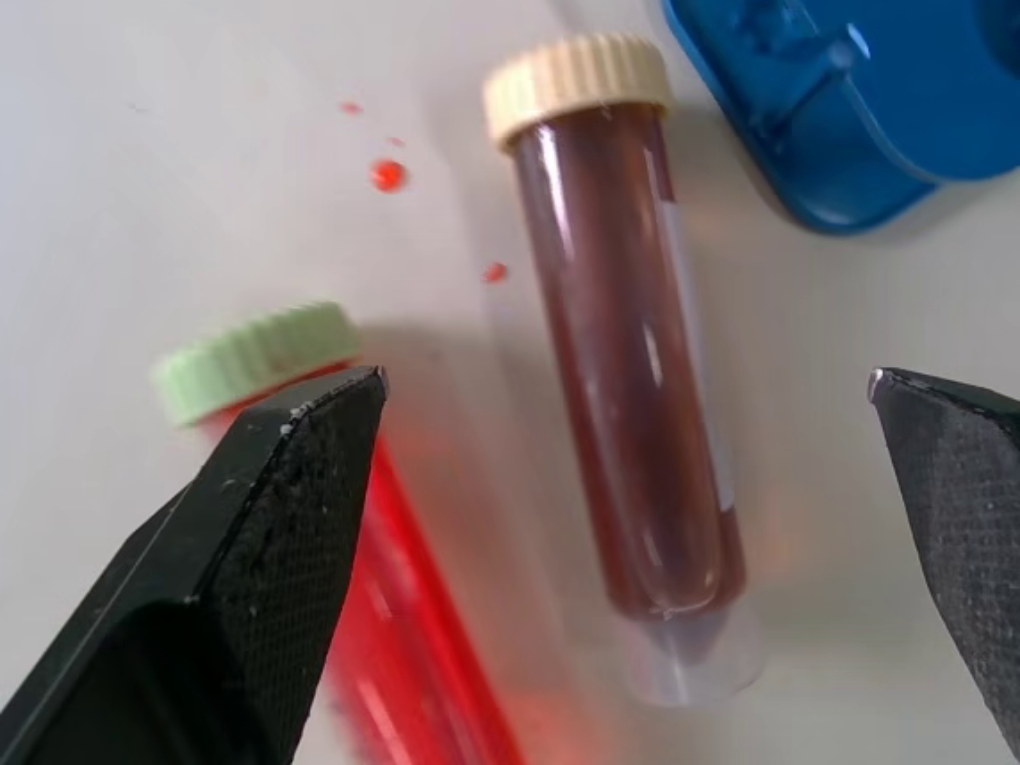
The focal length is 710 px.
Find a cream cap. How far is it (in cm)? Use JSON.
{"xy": [592, 70], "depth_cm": 12.6}
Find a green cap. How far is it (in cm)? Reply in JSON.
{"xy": [216, 373], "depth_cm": 12.0}
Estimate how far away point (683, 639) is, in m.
0.133
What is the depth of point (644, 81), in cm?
13.0
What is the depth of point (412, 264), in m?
0.154
